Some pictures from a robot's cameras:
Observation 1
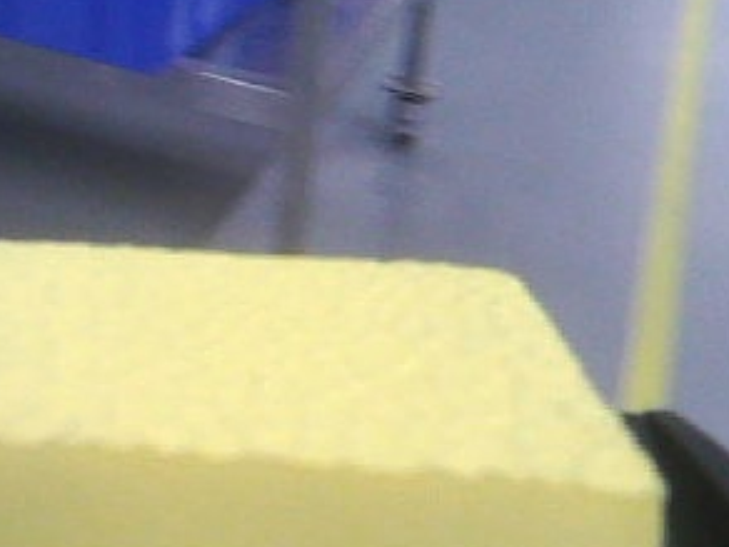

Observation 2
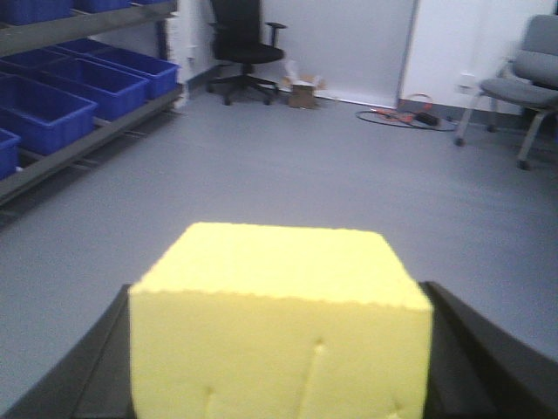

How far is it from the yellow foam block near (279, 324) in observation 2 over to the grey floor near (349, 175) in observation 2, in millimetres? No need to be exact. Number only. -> 2466
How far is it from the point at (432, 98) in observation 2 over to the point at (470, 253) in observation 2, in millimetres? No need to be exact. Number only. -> 1977
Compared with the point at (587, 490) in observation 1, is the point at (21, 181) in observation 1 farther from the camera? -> Yep
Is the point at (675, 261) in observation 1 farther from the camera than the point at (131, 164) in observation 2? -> Nope
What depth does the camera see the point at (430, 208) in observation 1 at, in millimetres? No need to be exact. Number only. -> 2184
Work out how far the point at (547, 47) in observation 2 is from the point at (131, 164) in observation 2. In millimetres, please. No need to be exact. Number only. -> 2800
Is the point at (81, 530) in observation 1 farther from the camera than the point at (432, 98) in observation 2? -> Nope
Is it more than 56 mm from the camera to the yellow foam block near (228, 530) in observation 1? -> Yep
